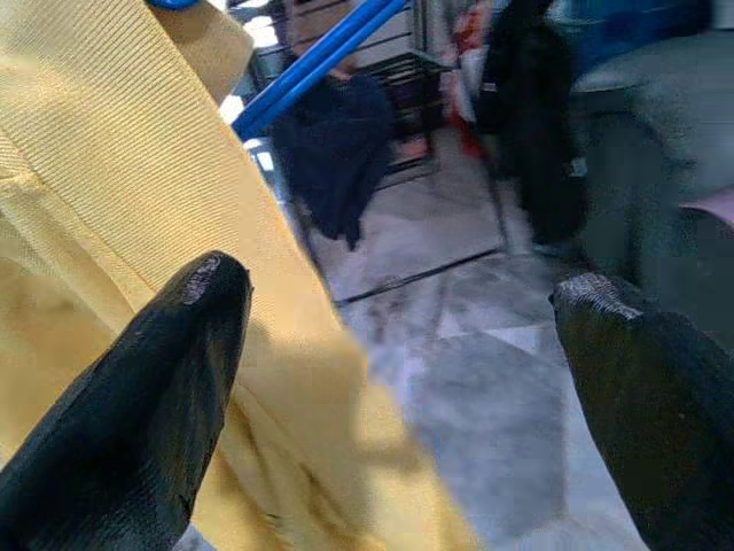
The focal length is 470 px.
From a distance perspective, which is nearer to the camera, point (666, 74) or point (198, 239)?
point (198, 239)

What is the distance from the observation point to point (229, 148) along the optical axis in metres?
0.124

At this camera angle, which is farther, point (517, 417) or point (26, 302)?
point (517, 417)

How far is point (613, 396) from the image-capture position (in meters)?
0.080

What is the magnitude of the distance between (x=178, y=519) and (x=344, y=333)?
0.108 metres

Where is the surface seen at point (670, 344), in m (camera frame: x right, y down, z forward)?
(0.045, 0.011, 0.069)

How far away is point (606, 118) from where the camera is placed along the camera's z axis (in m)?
0.898

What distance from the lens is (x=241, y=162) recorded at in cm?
12.6

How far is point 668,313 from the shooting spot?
76 millimetres

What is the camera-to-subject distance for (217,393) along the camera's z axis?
0.082 metres

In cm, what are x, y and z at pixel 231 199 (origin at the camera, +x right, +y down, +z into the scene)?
(-3.9, -2.0, 13.1)

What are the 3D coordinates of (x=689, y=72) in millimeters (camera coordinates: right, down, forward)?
(542, -331, 779)

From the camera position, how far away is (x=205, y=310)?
0.075 meters

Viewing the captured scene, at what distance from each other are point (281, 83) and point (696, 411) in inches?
5.17

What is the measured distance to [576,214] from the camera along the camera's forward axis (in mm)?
807

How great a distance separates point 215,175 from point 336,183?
658 mm

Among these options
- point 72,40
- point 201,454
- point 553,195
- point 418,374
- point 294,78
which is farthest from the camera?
point 418,374

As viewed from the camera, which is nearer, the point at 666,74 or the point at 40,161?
the point at 40,161

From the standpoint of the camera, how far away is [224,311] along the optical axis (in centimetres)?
8.2

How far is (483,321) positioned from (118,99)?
3.599ft

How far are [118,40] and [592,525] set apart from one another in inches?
36.72

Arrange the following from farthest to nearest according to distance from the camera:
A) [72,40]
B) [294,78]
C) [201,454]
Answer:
[294,78], [72,40], [201,454]

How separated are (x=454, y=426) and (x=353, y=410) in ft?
2.672
